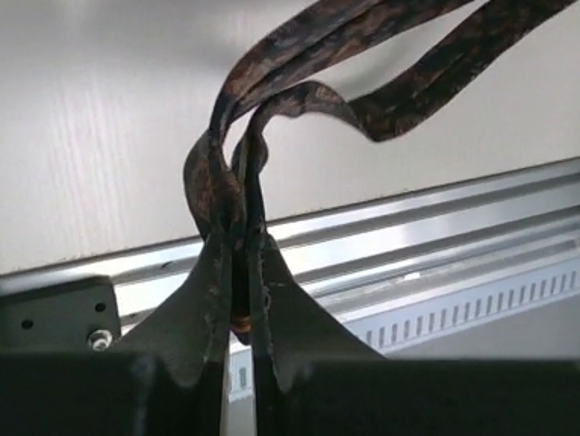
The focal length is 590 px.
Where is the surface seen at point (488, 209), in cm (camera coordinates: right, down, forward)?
(14.9, -0.7, 45.8)

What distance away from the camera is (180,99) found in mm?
320

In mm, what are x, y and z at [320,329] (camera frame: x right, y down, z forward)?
(4, 16, 87)

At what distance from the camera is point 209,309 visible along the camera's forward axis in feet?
0.308

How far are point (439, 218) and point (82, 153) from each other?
25.9 centimetres

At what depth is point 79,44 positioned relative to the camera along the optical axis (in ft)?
0.937

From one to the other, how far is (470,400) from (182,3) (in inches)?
11.78

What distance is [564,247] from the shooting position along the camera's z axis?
51.0 centimetres

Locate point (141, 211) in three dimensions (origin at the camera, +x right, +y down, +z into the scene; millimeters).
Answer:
(-87, -4, 339)

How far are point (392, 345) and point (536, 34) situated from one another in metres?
0.251

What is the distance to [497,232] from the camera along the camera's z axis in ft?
1.553

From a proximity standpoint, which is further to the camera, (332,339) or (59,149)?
(59,149)

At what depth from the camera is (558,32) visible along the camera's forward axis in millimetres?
414

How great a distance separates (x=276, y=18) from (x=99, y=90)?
10.6 cm

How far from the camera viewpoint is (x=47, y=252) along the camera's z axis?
0.325m

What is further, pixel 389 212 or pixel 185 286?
pixel 389 212

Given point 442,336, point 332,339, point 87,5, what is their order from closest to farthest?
1. point 332,339
2. point 87,5
3. point 442,336

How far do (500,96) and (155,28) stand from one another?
248 mm

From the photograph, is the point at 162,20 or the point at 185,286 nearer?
the point at 185,286

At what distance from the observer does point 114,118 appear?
309 mm

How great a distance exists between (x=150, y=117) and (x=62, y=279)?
10.7cm

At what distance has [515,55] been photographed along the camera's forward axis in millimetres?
406

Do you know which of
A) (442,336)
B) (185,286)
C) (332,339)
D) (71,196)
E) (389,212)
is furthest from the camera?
(442,336)
